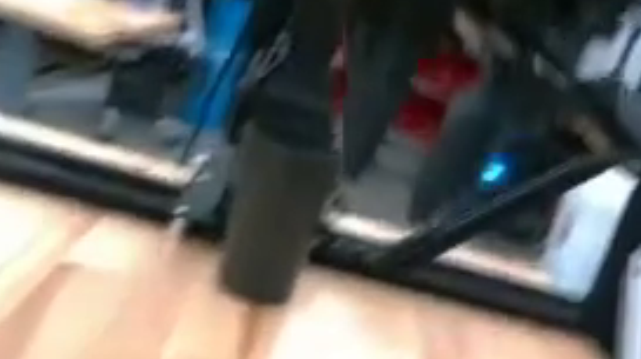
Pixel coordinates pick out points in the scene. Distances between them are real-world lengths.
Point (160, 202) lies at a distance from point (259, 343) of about 22.0 cm.
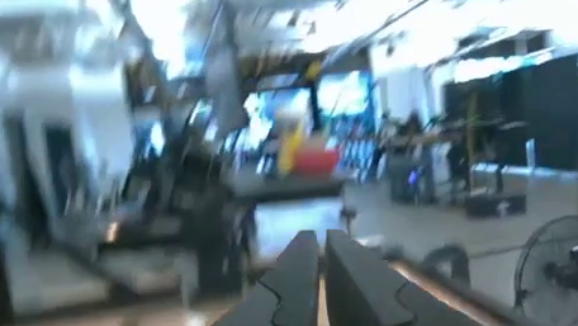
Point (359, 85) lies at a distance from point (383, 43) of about 60.3 cm.
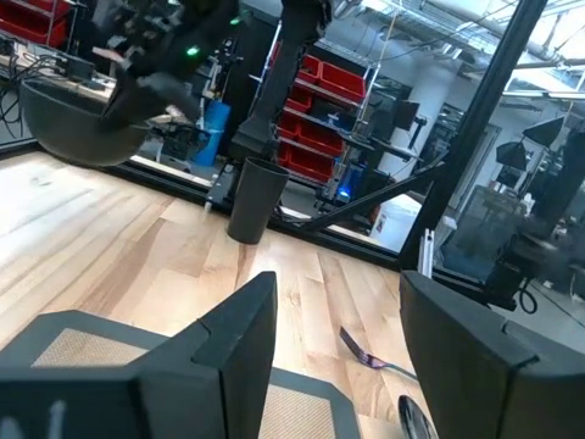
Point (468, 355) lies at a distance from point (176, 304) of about 40.2 cm.
